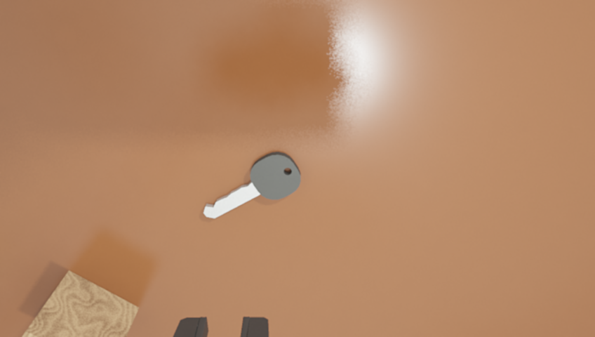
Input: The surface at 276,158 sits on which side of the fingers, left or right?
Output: right
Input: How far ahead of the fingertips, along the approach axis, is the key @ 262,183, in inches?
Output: roughly 3.8in
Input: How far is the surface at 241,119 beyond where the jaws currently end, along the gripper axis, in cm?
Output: roughly 10.1cm
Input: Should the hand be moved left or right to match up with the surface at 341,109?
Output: right
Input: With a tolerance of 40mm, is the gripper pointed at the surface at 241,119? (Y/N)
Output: Y
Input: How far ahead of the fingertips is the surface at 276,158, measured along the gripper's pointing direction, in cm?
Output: roughly 9.7cm
